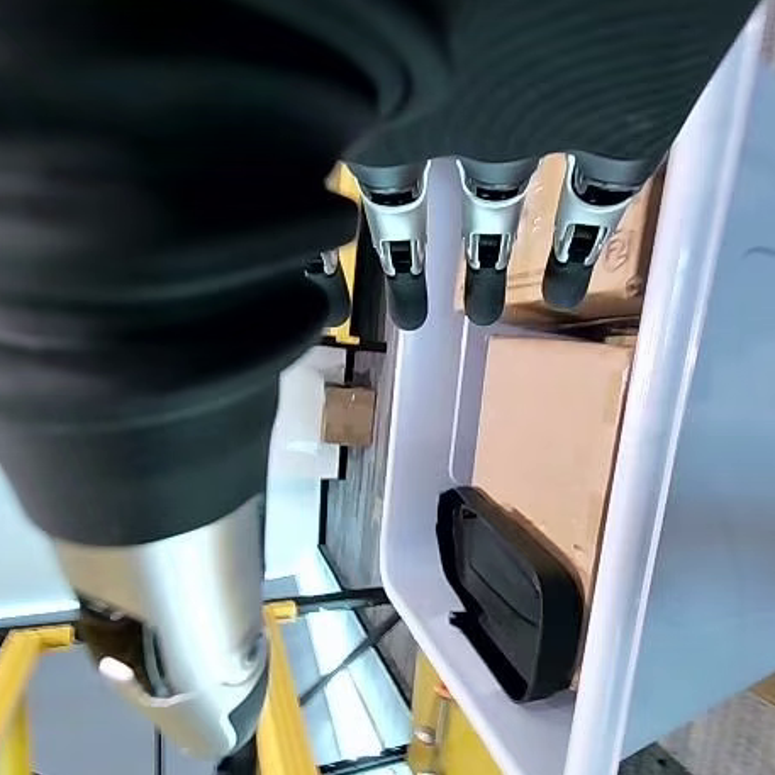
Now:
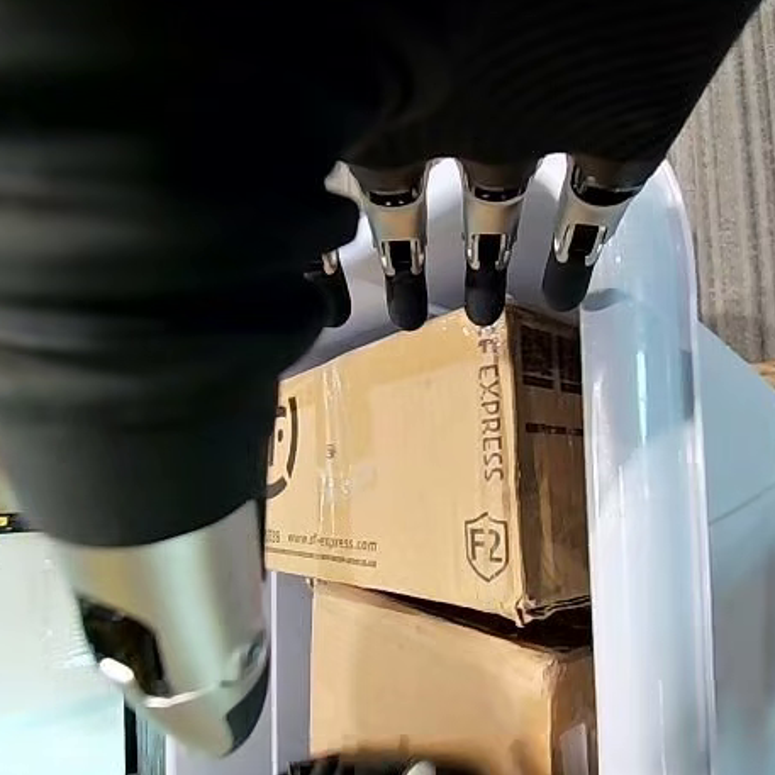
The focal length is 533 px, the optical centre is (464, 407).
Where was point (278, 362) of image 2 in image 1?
on the gripper
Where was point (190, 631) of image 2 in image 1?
on the gripper
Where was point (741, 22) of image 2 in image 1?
on the gripper
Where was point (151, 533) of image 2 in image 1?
on the gripper
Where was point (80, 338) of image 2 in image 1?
on the gripper
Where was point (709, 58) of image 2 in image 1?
on the gripper
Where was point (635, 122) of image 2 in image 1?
on the gripper
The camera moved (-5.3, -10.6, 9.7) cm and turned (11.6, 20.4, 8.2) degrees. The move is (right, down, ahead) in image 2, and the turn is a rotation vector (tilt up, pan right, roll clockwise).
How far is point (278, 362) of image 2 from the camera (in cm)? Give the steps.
Match in image 1: it moves with the camera, so can't triangulate
Estimated depth ≈ 6.1 cm
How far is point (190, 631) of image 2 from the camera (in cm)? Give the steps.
Match in image 1: it moves with the camera, so can't triangulate
Estimated depth ≈ 6.9 cm
